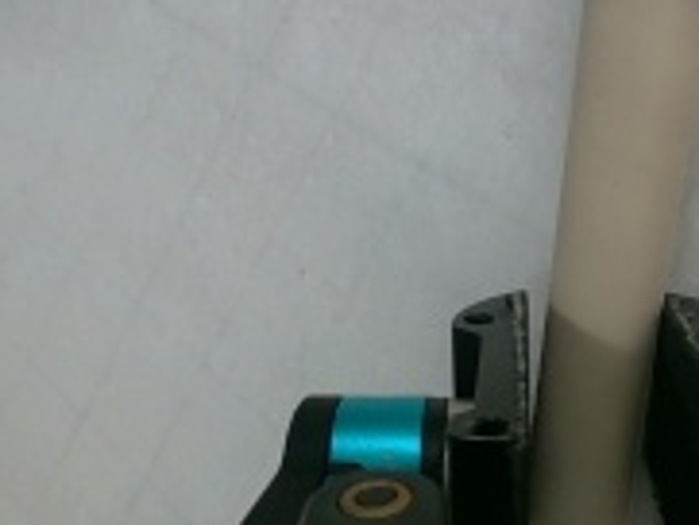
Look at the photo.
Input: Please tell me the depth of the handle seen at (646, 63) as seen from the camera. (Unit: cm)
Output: The range from the camera to the handle seen at (646, 63) is 9.9 cm.
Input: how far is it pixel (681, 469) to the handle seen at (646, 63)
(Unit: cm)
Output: The actual distance between pixel (681, 469) and the handle seen at (646, 63) is close to 5.0 cm.
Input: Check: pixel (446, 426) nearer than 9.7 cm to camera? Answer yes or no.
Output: Yes.
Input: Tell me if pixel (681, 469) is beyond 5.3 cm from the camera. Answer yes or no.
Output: Yes.
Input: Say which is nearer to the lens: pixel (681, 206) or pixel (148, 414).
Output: Looking at pixel (681, 206) and pixel (148, 414), what sits nearer the lens is pixel (681, 206).
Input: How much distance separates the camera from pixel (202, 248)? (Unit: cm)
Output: In this image, the depth of pixel (202, 248) is roughly 15.3 cm.
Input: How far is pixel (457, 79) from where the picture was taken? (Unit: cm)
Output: From the viewpoint of this photo, pixel (457, 79) is 12.8 cm away.
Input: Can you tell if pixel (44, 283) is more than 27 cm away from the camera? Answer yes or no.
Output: No.
